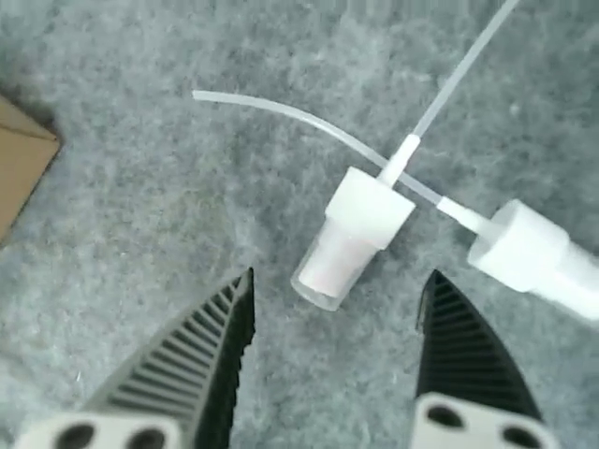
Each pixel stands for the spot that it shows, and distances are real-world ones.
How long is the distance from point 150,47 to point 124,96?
0.065 feet

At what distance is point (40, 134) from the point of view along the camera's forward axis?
0.152 m

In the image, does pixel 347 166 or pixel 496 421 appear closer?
pixel 496 421

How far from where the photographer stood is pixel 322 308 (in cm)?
14.5

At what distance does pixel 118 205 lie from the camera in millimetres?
156

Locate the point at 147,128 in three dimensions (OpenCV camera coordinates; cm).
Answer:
(-5.3, -3.5, 15.1)

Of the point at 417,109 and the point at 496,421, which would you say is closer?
the point at 496,421

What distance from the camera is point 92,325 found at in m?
0.161

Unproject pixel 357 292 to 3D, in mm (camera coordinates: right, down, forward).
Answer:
(20, 22, 143)

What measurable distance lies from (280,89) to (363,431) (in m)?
0.120

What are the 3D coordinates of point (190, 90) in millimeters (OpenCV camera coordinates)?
(-37, -47, 146)

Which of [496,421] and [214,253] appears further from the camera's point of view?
[214,253]

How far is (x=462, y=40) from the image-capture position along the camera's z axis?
13.2 centimetres

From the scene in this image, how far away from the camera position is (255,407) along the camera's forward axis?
5.95 inches

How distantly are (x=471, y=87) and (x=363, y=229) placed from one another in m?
0.057

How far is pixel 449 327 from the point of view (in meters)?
0.102

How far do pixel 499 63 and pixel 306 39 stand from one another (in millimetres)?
61

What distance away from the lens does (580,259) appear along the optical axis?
0.402ft

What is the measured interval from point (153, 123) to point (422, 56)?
93mm

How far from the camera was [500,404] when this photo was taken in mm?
79

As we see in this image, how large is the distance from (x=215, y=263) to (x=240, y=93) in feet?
0.196
